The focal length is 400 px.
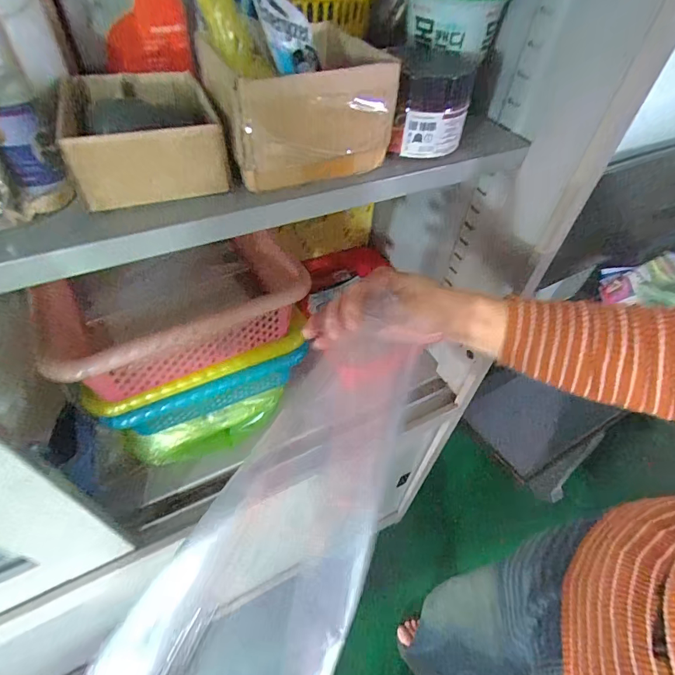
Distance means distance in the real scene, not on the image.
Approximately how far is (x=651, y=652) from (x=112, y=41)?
2.151 ft

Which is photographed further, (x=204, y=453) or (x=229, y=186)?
(x=204, y=453)

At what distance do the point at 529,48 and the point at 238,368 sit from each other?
0.451 m

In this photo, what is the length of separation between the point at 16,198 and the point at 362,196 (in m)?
0.261

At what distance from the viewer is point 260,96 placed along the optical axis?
0.268 m

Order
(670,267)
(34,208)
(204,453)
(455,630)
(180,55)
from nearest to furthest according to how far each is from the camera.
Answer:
(34,208), (180,55), (204,453), (455,630), (670,267)

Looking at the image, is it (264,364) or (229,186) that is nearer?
(229,186)

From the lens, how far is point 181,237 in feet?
0.972

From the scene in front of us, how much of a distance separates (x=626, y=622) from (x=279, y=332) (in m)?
0.389

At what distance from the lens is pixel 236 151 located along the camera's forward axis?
290 millimetres

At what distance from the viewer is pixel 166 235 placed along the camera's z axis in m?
0.289

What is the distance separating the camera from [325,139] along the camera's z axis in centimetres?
30.4

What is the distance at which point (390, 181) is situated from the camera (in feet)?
1.161

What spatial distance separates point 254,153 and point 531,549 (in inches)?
19.90

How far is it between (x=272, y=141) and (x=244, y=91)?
0.117 feet

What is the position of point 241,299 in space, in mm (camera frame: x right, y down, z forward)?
(-125, -50, 517)

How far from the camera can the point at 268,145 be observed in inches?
11.37

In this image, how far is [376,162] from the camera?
1.123 feet

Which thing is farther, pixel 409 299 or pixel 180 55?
pixel 180 55

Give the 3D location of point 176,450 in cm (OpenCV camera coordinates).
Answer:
(-22.1, 15.5, 54.6)

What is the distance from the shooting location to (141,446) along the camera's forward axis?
0.521 m

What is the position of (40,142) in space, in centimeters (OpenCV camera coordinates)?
(-19.9, -13.1, 26.7)

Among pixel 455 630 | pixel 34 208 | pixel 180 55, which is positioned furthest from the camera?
pixel 455 630
